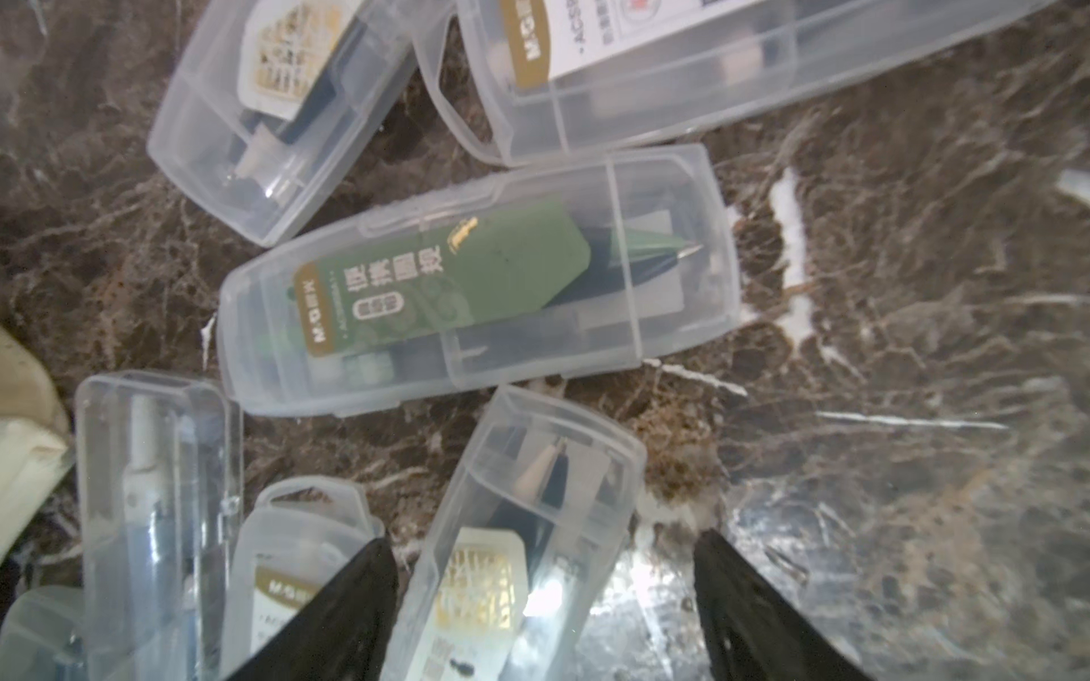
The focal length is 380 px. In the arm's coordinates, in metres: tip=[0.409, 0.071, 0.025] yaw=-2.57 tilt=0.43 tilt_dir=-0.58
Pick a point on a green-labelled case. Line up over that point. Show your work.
Green-labelled case: pixel (473, 282)
Where the gripper would land: (545, 555)
Error right in the image ≈ -0.017 m
Error up in the image ≈ 0.063 m
Image right, in the arm's axes = (cos(yaw), sin(yaw)) = (cos(-2.57), sin(-2.57)) = (-0.841, -0.541)
Image up, in the arm's axes = (-sin(yaw), cos(yaw)) = (0.541, -0.841)
Move = error right * image right + error up * image up = -0.017 * (-0.841, -0.541) + 0.063 * (0.541, -0.841) = (0.048, -0.044) m
Target = tip + move = (0.409, 0.071) + (0.048, -0.044) = (0.457, 0.027) m
Length of the move = sqrt(0.048^2 + (-0.044)^2) = 0.065 m
Lined up before the move (within 0.02 m)? 0.065 >= 0.02, so no
